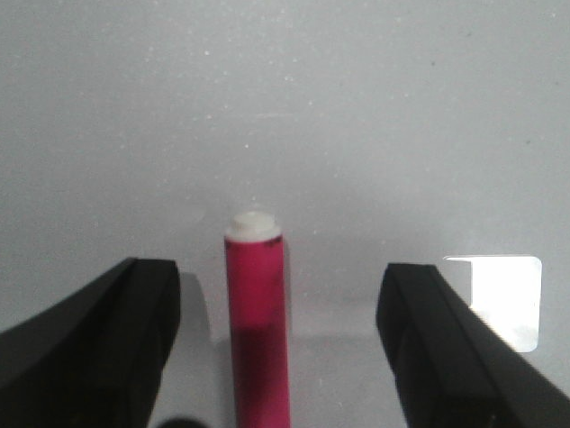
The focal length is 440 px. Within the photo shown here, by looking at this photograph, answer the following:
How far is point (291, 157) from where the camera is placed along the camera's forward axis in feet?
0.407

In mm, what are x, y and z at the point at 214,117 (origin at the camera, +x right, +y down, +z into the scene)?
(-20, -27, 123)

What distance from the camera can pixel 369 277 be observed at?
0.129 meters

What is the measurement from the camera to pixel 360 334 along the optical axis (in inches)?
5.17

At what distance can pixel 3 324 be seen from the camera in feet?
0.441

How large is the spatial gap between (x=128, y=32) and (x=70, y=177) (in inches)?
1.72

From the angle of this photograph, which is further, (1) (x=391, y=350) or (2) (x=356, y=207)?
(2) (x=356, y=207)

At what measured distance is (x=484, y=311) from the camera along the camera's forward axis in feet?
0.424

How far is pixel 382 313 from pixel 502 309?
4.3cm

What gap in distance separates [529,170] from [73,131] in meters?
0.128

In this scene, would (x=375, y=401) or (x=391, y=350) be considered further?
(x=375, y=401)

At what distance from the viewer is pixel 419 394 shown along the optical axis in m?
0.083

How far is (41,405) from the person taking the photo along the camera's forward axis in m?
0.068

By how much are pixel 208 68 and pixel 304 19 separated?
0.029 metres

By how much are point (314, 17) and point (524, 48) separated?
5.7cm

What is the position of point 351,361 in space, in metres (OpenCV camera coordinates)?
(0.020, 0.043, 0.133)

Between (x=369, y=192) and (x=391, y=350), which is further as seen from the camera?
(x=369, y=192)

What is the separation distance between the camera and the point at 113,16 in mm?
120

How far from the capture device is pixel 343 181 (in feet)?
0.408

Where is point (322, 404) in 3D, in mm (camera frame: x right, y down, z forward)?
(11, 56, 135)

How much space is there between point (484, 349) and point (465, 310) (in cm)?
1.3
